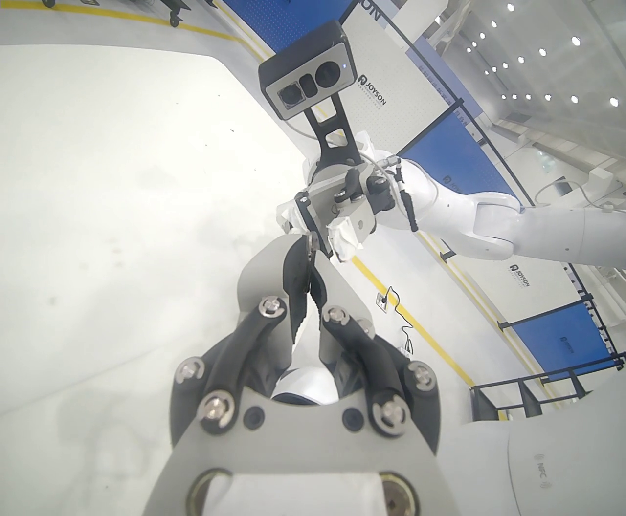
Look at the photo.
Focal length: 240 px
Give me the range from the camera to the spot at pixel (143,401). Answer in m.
0.21 m
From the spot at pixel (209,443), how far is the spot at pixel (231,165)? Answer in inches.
18 in
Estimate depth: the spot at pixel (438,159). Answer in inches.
103 in
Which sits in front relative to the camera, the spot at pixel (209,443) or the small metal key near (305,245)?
the spot at pixel (209,443)
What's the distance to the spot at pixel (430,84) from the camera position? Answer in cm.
228 cm
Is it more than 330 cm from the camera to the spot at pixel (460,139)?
no
